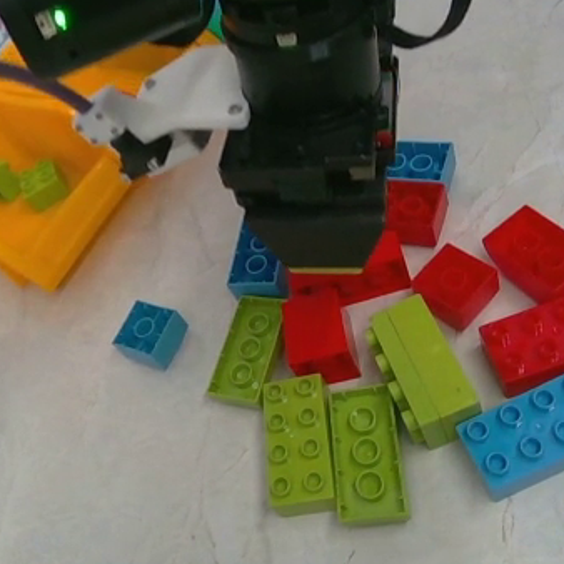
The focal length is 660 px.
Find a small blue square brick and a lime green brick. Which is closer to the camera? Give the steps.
Small blue square brick: at (151, 337), depth: about 39.0 cm
Lime green brick: at (294, 402), depth: about 33.3 cm
Compare the depths: 33.3 < 39.0
Closer to the camera: lime green brick
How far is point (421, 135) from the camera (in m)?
0.435
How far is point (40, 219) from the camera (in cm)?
52.8
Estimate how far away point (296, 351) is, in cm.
33.6
